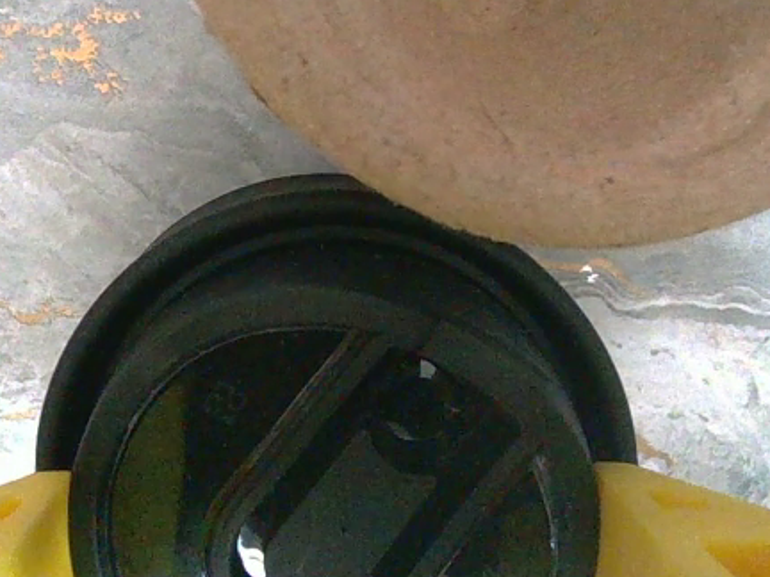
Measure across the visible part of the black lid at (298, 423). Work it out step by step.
True span: about 8.6 cm
Opposite edges: (41, 423), (630, 423)
Span in pixels = 630 - 41 = 589 px
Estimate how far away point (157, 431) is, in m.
0.089
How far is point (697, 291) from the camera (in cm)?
13.0
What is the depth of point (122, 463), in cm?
9.0
